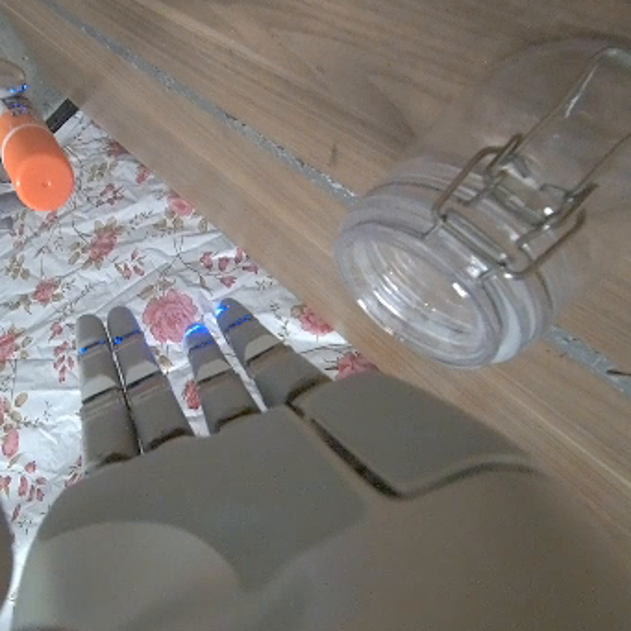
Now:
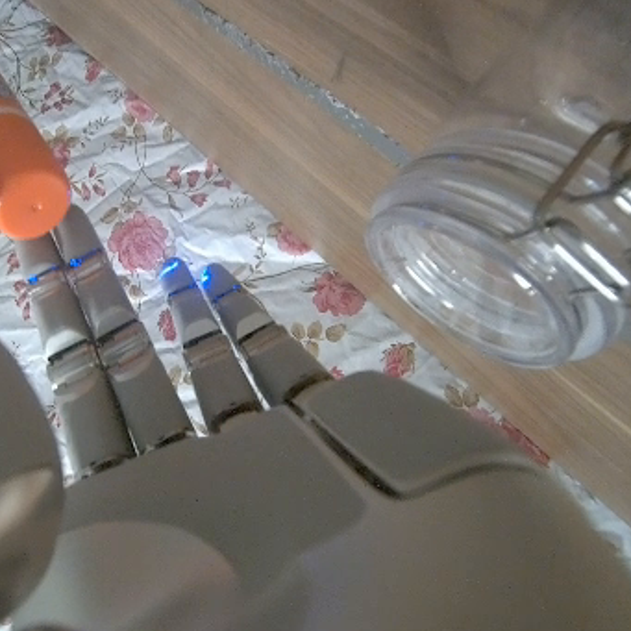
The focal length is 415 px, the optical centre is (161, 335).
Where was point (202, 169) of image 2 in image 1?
[232, 255]
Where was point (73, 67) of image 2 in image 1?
[126, 172]
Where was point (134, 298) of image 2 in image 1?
[162, 368]
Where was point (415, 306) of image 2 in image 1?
[383, 325]
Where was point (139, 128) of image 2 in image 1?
[178, 220]
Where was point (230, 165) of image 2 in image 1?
[257, 252]
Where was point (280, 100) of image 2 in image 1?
[291, 187]
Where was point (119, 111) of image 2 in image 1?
[162, 207]
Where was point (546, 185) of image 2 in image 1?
[441, 192]
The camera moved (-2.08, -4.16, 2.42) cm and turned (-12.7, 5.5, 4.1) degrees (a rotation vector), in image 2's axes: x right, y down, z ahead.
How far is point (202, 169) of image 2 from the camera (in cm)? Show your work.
In image 1: (232, 255)
Lens distortion: small, but non-square pixels can throw off triangulation
Estimated depth ≈ 56.9 cm
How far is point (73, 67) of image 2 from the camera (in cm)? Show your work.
In image 1: (126, 172)
Lens distortion: small, but non-square pixels can throw off triangulation
Estimated depth ≈ 64.2 cm
